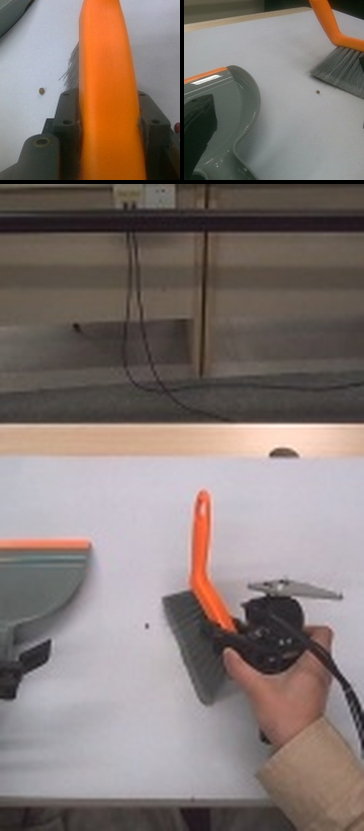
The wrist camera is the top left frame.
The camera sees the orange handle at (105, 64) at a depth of 8 cm.
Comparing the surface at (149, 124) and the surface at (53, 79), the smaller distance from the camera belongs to the surface at (149, 124).
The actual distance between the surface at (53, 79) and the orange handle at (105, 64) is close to 10 cm.
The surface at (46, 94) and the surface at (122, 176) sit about 12 cm from each other.
